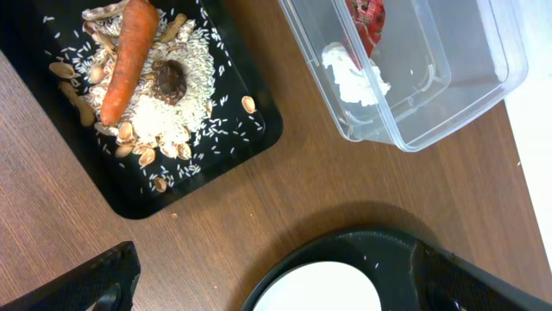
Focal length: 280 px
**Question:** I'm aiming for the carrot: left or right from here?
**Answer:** left

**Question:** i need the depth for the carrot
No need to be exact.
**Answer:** 26 cm

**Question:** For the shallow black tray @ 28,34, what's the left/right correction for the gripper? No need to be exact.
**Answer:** 23 cm left

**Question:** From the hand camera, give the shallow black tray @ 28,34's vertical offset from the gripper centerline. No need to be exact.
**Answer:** 6 cm up

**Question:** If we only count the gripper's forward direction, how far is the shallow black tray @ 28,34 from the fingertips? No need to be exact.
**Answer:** 21 cm

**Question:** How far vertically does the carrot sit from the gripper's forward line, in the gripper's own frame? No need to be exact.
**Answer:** 7 cm up

